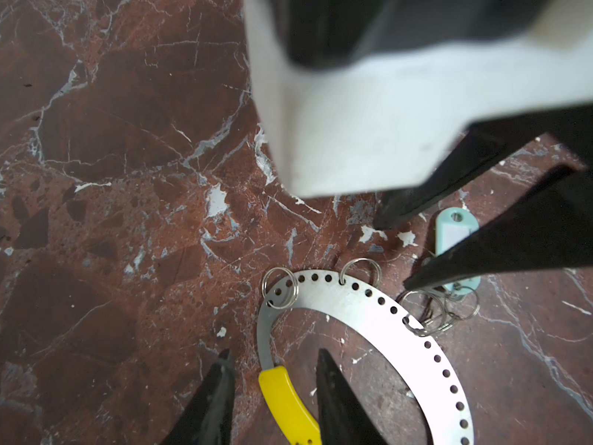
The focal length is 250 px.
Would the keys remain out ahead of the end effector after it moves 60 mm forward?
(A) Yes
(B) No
(B)
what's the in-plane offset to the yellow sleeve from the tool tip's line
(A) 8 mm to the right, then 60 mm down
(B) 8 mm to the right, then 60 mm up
(A)
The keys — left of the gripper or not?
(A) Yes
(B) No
(B)
